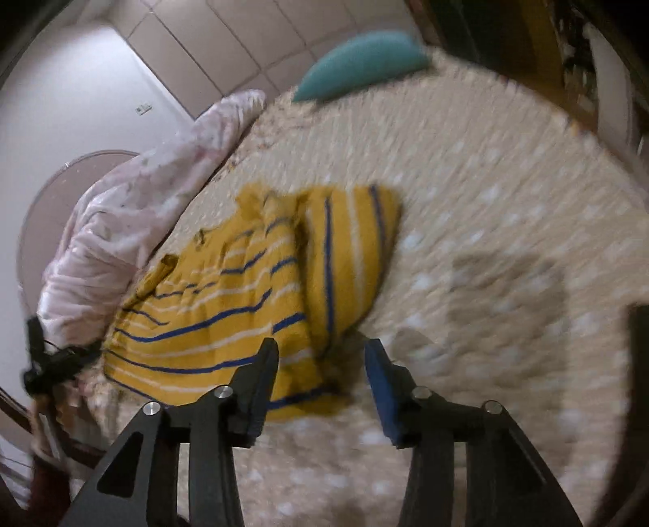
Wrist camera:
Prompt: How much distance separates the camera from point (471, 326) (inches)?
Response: 5.4 in

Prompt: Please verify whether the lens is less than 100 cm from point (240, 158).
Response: yes

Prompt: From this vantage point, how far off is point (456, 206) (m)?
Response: 0.189 m

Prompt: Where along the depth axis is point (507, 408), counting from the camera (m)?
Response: 0.098 m

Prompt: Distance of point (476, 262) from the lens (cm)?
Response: 15.5 cm

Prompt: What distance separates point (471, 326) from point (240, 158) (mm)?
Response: 749 mm

